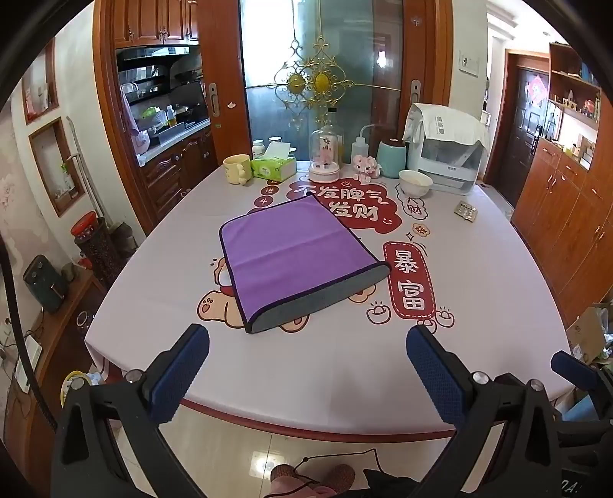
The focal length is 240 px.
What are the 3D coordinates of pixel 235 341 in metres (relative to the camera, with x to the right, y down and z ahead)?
(-0.116, 0.136, 0.365)

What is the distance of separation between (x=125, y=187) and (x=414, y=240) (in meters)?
1.534

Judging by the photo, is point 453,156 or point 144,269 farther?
point 453,156

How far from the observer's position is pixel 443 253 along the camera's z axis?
1.642ft

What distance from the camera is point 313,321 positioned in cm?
39.1

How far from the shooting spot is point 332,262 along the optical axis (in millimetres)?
483

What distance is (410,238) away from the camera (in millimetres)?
542

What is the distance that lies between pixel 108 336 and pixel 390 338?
0.561 metres

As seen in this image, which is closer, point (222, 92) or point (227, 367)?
point (227, 367)

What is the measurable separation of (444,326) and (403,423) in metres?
0.194

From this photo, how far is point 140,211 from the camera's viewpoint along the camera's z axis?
4.021 feet

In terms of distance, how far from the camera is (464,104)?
23.72 inches

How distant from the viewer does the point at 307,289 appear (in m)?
0.436

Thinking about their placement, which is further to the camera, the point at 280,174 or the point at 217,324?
the point at 280,174

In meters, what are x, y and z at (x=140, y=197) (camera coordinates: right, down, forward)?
(-1.026, -0.386, 1.169)

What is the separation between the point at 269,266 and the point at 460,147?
715 millimetres

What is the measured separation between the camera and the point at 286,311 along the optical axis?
38.5 cm

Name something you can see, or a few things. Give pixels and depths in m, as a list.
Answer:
- teal jar [391,157]: 0.736 m
- yellow mug [237,169]: 0.715 m
- table [307,360]: 0.341 m
- blister pack [465,211]: 0.631 m
- white bowl [415,183]: 0.655 m
- green tissue box [274,167]: 0.733 m
